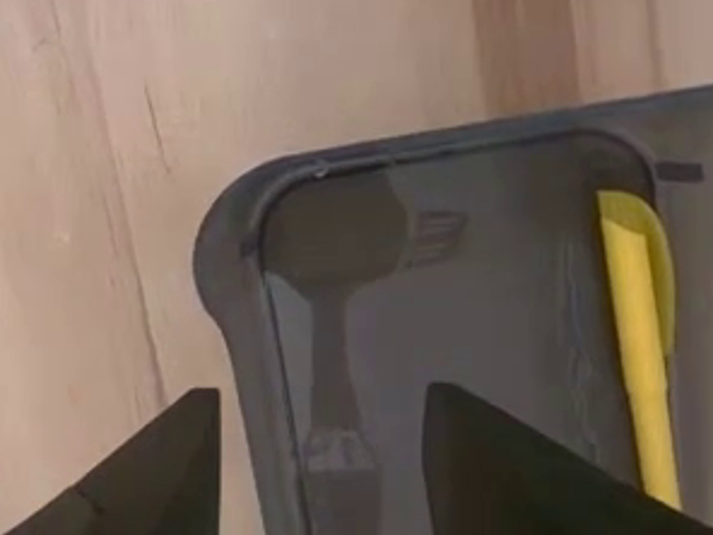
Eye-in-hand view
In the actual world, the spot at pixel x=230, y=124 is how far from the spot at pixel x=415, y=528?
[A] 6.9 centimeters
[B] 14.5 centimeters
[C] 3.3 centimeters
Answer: B
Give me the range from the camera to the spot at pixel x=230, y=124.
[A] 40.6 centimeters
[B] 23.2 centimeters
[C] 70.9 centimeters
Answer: B
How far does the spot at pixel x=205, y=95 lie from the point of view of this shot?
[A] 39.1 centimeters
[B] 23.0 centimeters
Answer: B
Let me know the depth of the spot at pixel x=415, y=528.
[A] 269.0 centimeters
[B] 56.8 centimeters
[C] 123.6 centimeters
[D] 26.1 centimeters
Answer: D
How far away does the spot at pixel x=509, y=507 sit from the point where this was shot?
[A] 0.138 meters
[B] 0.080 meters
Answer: B
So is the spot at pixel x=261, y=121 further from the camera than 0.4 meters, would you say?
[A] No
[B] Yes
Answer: A
